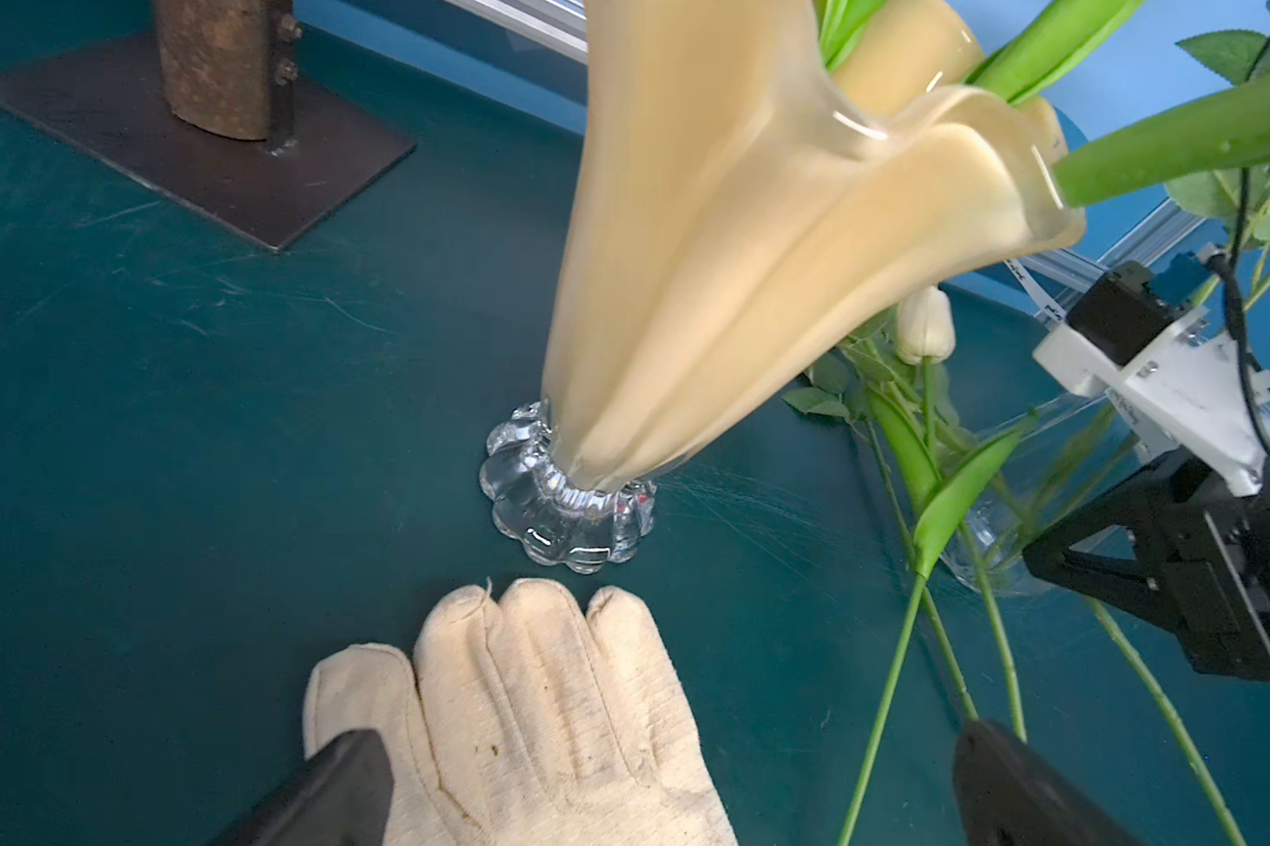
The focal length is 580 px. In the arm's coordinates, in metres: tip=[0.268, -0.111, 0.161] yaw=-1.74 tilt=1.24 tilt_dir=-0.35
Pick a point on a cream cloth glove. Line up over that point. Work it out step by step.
Cream cloth glove: pixel (550, 777)
Spot straight below the gripper: (482, 838)
Offset right in the picture ≈ 0.020 m
Offset up in the picture ≈ 0.018 m
Picture right, in the arm's axes = (cos(yaw), sin(yaw)) = (cos(-1.74), sin(-1.74)) = (-0.168, -0.986)
Picture up, in the arm's axes = (-sin(yaw), cos(yaw)) = (0.986, -0.168)
Move = offset right × picture right + offset up × picture up = 0.020 × (-0.168, -0.986) + 0.018 × (0.986, -0.168) = (0.014, -0.023) m
Goal = tip + move = (0.268, -0.111) + (0.014, -0.023) = (0.282, -0.134) m
Length of the move = √(0.014² + (-0.023)²) = 0.027 m
Lined up already (within 0.02 m)? 0.027 ≥ 0.02, so no
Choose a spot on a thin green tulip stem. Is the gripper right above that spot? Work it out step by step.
Thin green tulip stem: pixel (915, 600)
Spot straight below the gripper: (482, 838)
Offset right in the picture ≈ 0.228 m
Offset up in the picture ≈ 0.118 m
Picture right, in the arm's axes = (cos(yaw), sin(yaw)) = (cos(-1.74), sin(-1.74)) = (-0.168, -0.986)
Picture up, in the arm's axes = (-sin(yaw), cos(yaw)) = (0.986, -0.168)
Move = offset right × picture right + offset up × picture up = 0.228 × (-0.168, -0.986) + 0.118 × (0.986, -0.168) = (0.078, -0.245) m
Goal = tip + move = (0.268, -0.111) + (0.078, -0.245) = (0.346, -0.356) m
Length of the move = √(0.078² + (-0.245)²) = 0.257 m
Lined up (within 0.02 m)? 0.257 ≥ 0.02, so no
